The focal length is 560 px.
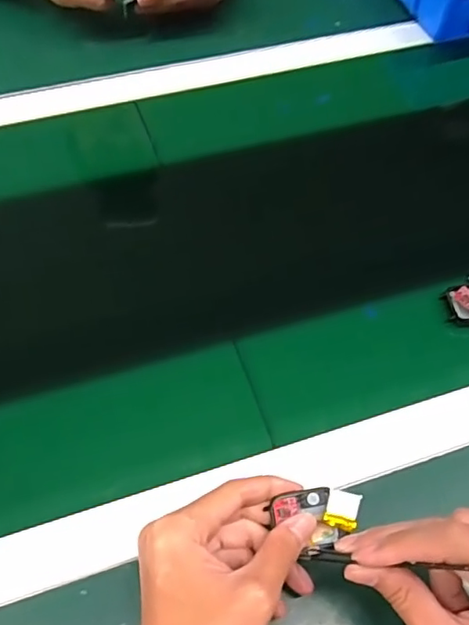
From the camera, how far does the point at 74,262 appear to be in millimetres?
1008

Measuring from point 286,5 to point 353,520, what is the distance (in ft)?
2.127

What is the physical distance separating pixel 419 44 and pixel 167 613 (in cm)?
65.2

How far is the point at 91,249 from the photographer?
1016 millimetres

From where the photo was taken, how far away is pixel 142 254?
1.038 metres

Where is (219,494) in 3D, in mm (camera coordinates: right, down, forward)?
(-9, 105, 308)

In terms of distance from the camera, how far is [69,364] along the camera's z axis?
0.998 metres

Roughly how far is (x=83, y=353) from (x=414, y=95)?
666mm

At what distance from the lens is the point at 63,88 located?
622 mm

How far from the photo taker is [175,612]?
26.7 cm

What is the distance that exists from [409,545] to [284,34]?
0.624 meters

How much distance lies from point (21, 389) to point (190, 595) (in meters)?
0.774

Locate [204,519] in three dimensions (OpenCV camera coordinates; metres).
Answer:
(-0.016, 0.114, 0.294)

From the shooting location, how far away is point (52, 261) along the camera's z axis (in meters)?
0.993

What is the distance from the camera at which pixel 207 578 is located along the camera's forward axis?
0.272 m

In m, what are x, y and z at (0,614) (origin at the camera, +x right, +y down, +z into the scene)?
(-0.144, 0.186, 0.323)

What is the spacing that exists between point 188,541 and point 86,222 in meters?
0.808

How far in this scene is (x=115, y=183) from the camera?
1.008 meters
